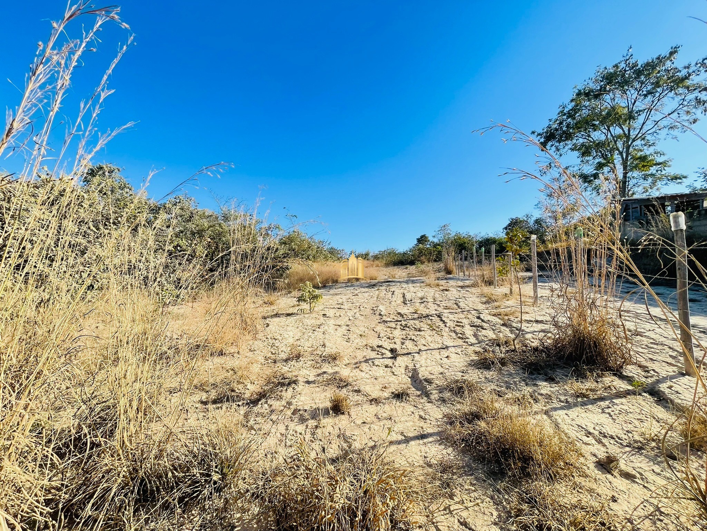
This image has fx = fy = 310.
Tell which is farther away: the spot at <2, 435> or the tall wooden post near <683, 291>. the tall wooden post near <683, 291>
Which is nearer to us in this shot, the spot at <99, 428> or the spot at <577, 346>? the spot at <99, 428>
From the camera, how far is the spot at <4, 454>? 181 cm
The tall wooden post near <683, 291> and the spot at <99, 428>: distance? 456 cm
